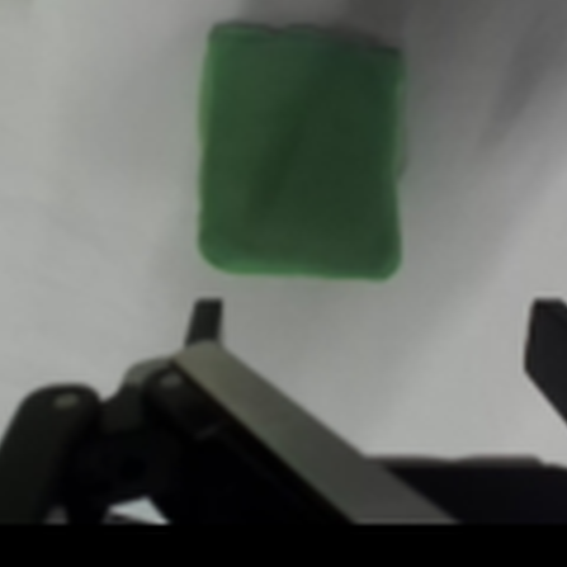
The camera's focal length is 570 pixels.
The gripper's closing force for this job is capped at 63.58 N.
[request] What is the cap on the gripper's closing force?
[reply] 63.58 N
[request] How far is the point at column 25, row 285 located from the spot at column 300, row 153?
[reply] 0.164 metres
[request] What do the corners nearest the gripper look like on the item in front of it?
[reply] They are rounded rather than sharply pointed.
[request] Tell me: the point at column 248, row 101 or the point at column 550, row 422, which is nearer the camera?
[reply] the point at column 248, row 101
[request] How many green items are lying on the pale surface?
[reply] One
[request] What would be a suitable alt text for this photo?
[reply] Robot gripper near a green rectangular object
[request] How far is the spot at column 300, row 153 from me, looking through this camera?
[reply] 0.210 metres
